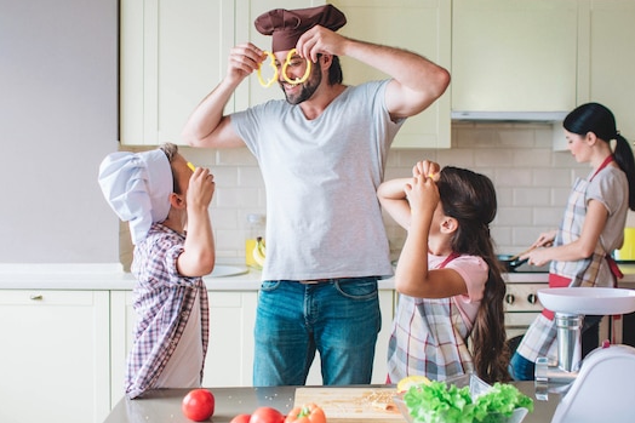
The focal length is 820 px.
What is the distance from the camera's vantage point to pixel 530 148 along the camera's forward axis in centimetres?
437

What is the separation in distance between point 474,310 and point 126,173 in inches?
38.3

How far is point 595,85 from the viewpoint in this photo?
159 inches

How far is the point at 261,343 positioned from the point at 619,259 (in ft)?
8.42

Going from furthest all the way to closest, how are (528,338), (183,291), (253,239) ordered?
1. (253,239)
2. (528,338)
3. (183,291)

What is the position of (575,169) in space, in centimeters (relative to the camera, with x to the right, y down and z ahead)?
(138, -23, 438)

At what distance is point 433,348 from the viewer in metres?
2.13

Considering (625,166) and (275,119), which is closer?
(275,119)

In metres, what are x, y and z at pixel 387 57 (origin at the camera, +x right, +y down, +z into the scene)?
(0.20, -0.44, 2.32)

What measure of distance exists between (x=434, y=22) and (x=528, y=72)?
1.72ft

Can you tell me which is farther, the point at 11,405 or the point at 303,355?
the point at 11,405

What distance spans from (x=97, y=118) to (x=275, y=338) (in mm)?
1885

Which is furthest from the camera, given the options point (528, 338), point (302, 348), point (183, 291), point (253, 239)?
point (253, 239)

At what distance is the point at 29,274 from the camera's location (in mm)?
3775

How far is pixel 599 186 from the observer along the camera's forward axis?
3.44 m

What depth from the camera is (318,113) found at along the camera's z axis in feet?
8.28

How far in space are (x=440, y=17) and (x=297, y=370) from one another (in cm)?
220

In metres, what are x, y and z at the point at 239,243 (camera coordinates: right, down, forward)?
(-0.41, 0.17, 4.30)

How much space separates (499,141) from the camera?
14.3ft

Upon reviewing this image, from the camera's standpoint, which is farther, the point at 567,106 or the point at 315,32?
the point at 567,106

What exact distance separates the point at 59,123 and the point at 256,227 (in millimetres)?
1109

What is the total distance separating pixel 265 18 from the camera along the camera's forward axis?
242 cm

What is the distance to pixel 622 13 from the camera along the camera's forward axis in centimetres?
404
